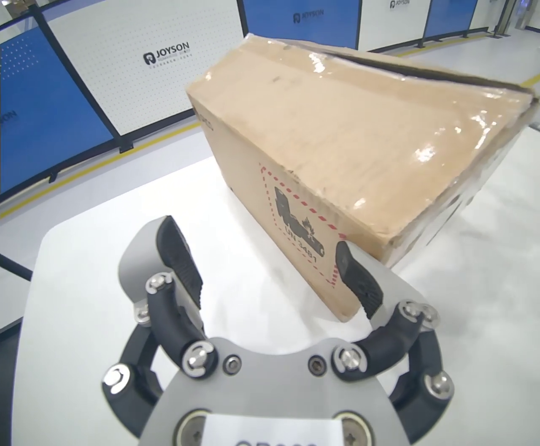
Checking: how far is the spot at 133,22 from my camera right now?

It's about 140.7 cm away.

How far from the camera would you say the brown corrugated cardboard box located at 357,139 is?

It's about 12.2 cm away.

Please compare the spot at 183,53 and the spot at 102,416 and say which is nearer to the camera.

the spot at 102,416

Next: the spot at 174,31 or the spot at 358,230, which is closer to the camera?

The spot at 358,230 is closest.

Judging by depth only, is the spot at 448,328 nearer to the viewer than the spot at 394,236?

No.

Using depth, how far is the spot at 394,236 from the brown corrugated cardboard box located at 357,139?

Straight line: 6.4 cm.

